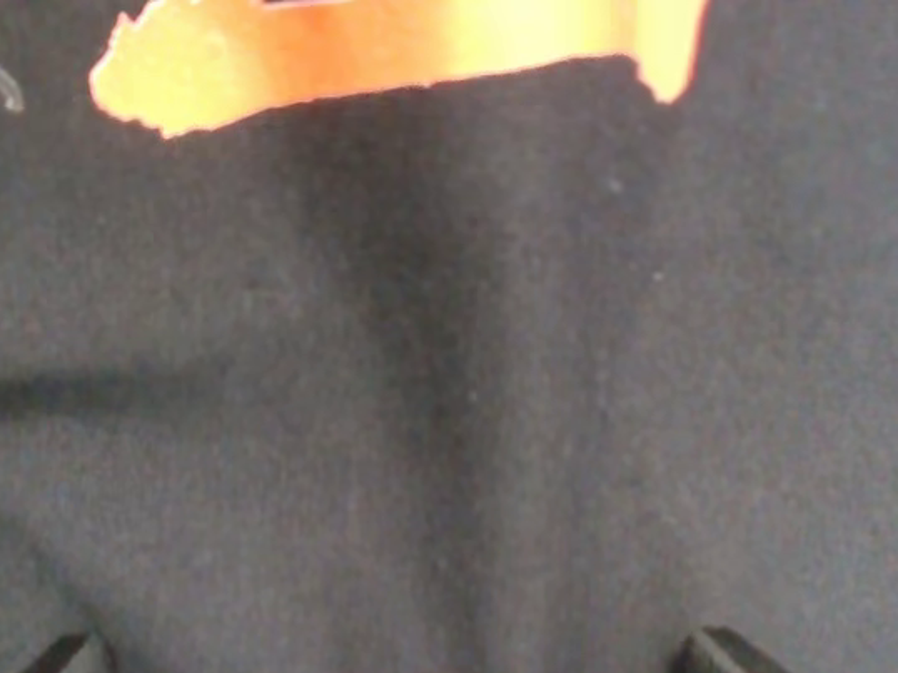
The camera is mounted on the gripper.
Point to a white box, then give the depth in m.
I don't see any white box in this image.
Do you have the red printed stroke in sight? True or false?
True.
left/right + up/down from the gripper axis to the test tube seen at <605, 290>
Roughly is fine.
The camera can't see the test tube from here.
